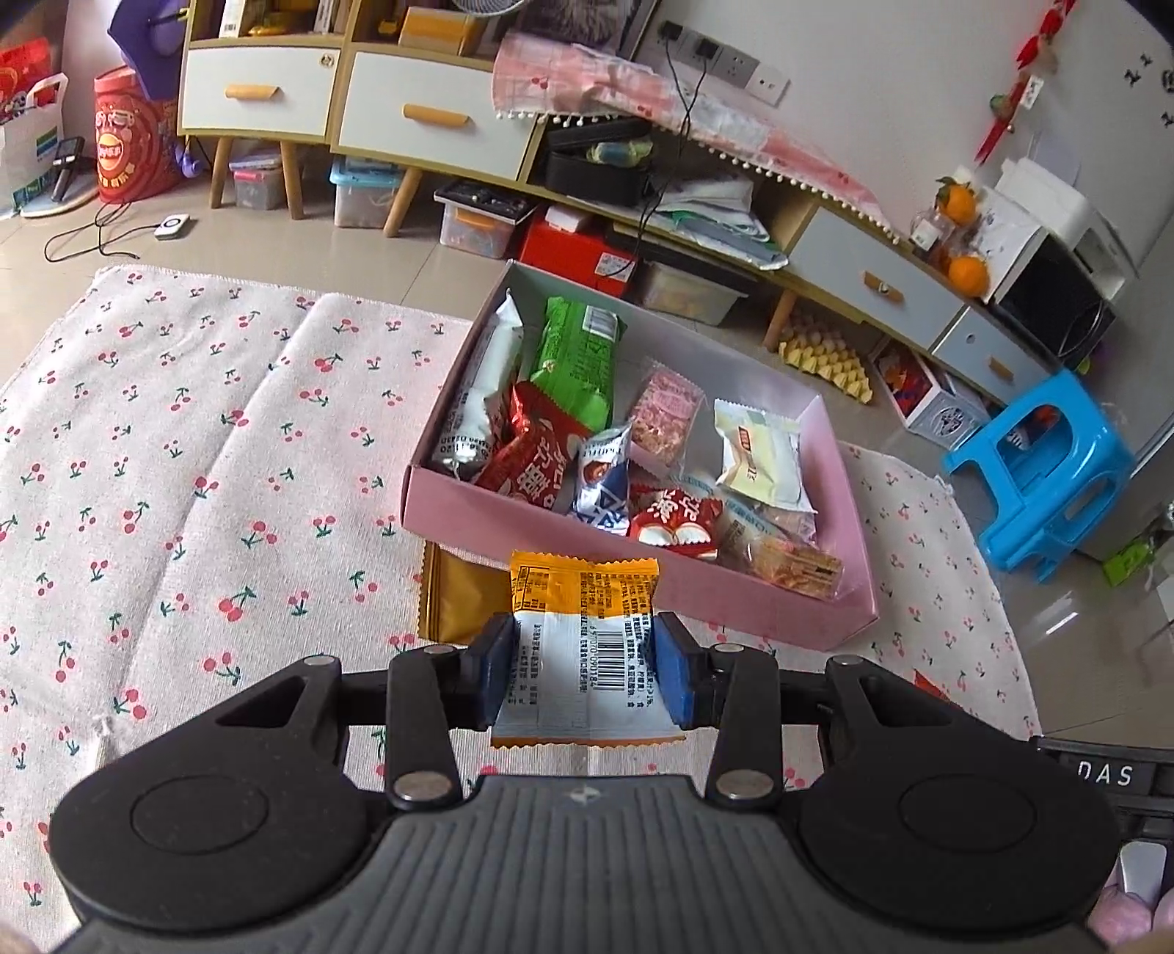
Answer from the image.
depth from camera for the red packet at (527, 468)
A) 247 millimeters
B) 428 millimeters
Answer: A
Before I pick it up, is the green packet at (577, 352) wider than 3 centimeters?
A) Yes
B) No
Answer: A
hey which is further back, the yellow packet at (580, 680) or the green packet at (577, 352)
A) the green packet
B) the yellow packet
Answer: A
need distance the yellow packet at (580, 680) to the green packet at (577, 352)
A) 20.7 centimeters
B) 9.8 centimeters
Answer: A
